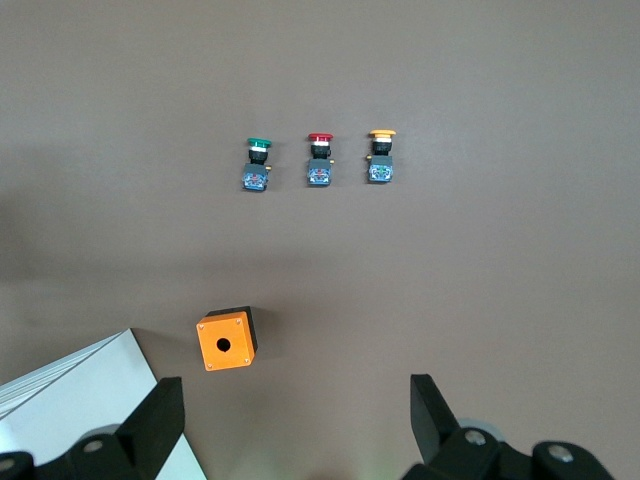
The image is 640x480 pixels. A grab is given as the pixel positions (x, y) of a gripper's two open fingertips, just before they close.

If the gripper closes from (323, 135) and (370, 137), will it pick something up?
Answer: No

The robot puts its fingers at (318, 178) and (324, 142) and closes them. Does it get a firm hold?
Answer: No

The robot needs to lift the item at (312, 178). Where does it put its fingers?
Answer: [[303, 160], [339, 160]]

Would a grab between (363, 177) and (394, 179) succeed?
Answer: Yes

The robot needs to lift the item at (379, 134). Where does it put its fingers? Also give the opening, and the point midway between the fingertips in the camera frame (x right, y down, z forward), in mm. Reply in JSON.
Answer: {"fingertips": [[363, 155], [396, 157]], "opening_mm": 52, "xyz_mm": [90, -132, 602]}

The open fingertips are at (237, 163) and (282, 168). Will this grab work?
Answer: Yes

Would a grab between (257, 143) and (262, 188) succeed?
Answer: No

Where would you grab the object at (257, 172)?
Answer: [[242, 162], [277, 168]]

